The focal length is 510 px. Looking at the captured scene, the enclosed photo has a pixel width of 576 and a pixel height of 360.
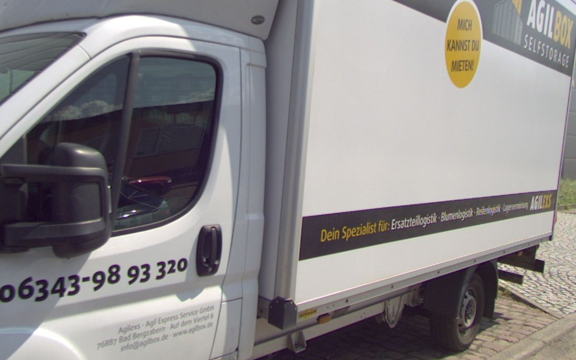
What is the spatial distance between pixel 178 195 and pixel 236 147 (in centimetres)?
33

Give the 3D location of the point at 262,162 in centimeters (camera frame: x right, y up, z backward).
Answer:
(-14, 9, -262)

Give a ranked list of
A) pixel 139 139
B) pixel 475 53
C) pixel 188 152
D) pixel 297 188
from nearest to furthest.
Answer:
pixel 139 139 → pixel 188 152 → pixel 297 188 → pixel 475 53

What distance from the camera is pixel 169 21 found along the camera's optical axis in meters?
2.06

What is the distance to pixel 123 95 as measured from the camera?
190cm

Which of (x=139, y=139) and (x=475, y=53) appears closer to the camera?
(x=139, y=139)

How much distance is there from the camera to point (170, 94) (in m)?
2.04

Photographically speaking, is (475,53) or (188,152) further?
(475,53)

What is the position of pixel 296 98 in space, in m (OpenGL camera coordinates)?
(0.04, 0.38, -2.47)

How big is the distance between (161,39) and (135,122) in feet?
1.13

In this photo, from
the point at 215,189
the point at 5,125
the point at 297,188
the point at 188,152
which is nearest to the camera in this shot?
the point at 5,125

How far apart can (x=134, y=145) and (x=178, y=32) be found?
508 millimetres

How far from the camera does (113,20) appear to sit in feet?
6.20

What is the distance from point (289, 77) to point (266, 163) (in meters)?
0.42

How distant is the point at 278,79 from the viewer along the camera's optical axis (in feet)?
8.45

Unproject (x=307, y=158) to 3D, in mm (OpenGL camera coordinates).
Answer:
(89, 100, -2462)

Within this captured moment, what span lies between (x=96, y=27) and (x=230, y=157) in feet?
2.52

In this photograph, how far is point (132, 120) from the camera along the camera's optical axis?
1951mm

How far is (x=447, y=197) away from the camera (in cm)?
361

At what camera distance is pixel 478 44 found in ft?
11.9

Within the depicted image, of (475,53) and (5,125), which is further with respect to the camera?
(475,53)

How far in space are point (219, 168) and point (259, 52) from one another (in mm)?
620

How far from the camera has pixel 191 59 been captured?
2.08 meters
